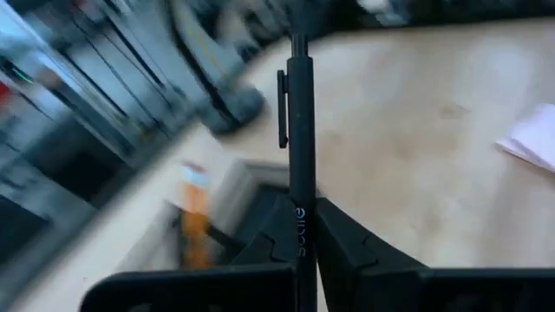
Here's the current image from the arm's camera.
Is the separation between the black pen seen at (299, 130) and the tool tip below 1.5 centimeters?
No.
